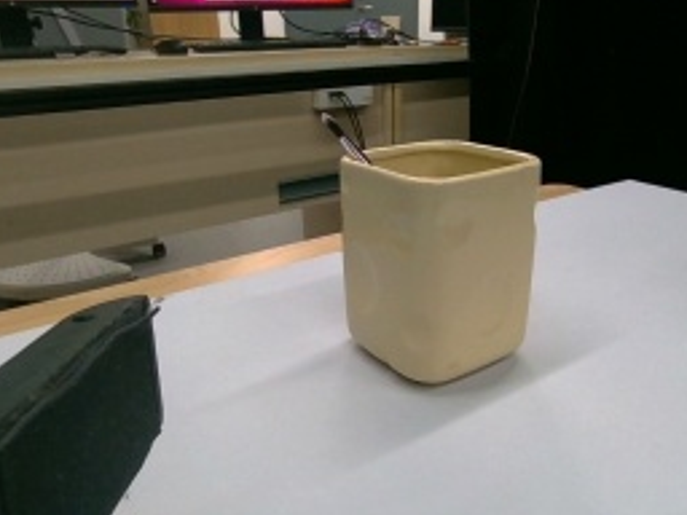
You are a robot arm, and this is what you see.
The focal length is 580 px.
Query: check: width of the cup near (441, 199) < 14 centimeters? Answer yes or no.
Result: yes
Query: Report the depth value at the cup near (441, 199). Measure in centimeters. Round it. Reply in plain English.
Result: The range from the camera to the cup near (441, 199) is 25 centimeters.
